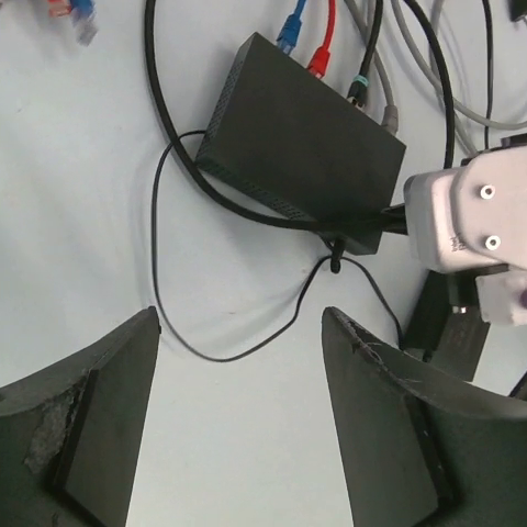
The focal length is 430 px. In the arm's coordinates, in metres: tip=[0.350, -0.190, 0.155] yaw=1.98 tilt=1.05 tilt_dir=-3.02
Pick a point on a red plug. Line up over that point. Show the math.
Red plug: at (320, 60)
Spot straight below the gripper: (140, 314)
Gap right in the picture ≈ 0.127 m
Gap up in the picture ≈ 0.192 m
Picture right, in the arm's axes = (cos(yaw), sin(yaw)) = (cos(1.98), sin(1.98)) = (-0.398, 0.917)
Picture up, in the arm's axes = (-sin(yaw), cos(yaw)) = (-0.917, -0.398)
Move = gap right · picture right + gap up · picture up = 0.127 · (-0.398, 0.917) + 0.192 · (-0.917, -0.398) = (-0.227, 0.040) m
Goal = tip + move = (0.350, -0.190) + (-0.227, 0.040) = (0.123, -0.150) m
Length of the move = √((-0.227)² + 0.040²) = 0.230 m
Lined up before moving (within 0.02 m)? 0.230 ≥ 0.02, so no
